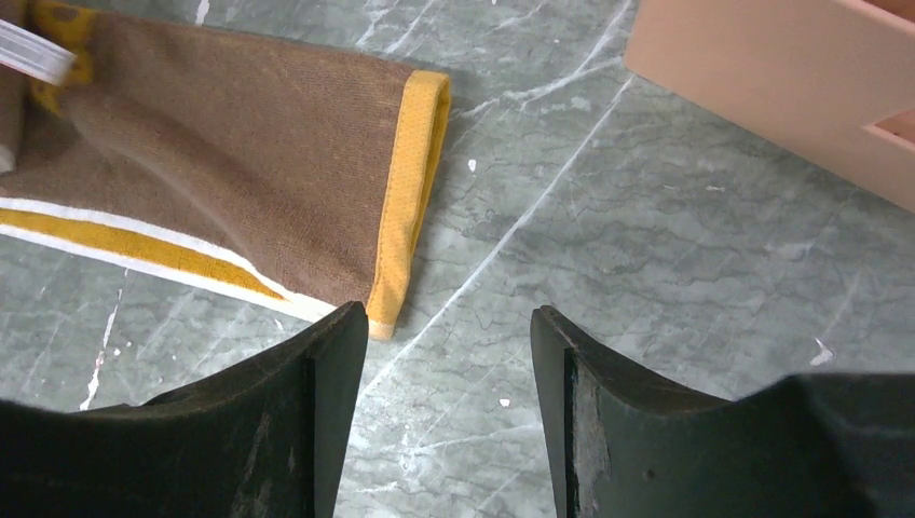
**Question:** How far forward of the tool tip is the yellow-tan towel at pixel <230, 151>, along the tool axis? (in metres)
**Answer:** 0.105

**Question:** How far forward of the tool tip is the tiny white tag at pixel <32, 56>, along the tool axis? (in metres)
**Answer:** 0.123

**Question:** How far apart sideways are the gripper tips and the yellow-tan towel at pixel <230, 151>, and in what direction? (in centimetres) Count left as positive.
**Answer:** 11.1

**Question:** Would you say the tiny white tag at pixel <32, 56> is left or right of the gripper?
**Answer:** left

